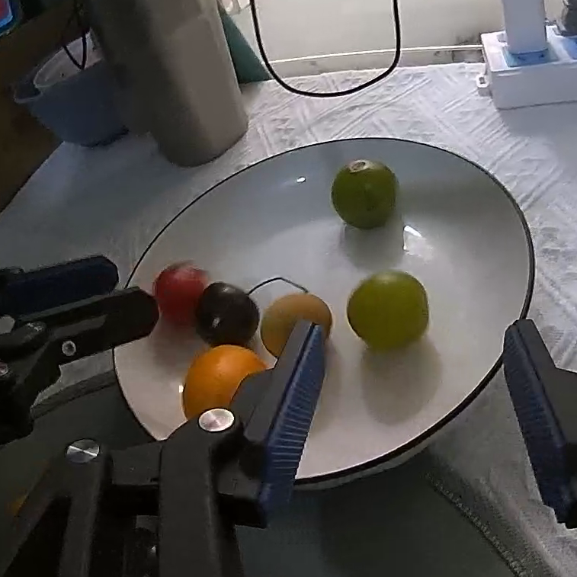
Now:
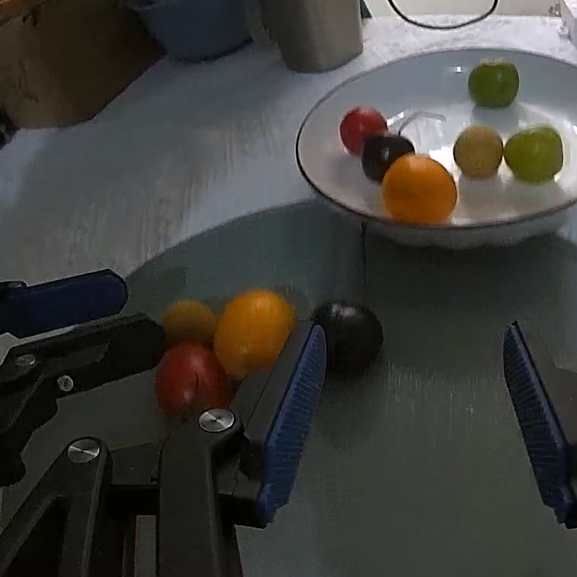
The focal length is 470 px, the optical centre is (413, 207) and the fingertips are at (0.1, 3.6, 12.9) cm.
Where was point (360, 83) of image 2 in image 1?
[213, 198]
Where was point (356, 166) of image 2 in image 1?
[187, 333]
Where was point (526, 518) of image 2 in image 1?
out of view
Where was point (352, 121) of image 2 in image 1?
[168, 284]
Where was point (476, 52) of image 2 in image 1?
[346, 146]
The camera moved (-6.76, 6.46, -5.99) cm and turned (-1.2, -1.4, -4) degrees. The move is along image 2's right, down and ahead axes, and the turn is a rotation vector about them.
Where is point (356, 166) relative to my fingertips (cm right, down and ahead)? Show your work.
Match in image 1: (187, 333)
Lens distortion: too large to triangulate
Estimated depth ~ 25.2 cm
Right of the camera = (x - centre x) * depth / focal length = (356 - 413) * 25.2 / 470 = -3.1 cm
Down from the camera = (y - centre y) * depth / focal length = (166 - 207) * 25.2 / 470 = -2.2 cm
Offset = (right, down, depth) - fingertips = (-3.1, -2.2, 25.2) - (0.1, 3.6, 12.9) = (-3.2, -5.8, 12.3) cm
Would the fingertips close on that exact spot? no
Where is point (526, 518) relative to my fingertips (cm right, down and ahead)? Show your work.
Match in image 1: out of view, so can't triangulate
Estimated depth ~ 12.2 cm
Right of the camera ~ 3.6 cm
Down from the camera ~ 9.9 cm
Offset = (right, down, depth) - fingertips = (3.6, 9.9, 12.2) - (0.1, 3.6, 12.9) = (3.5, 6.3, -0.7) cm
Would the fingertips close on that exact spot? no
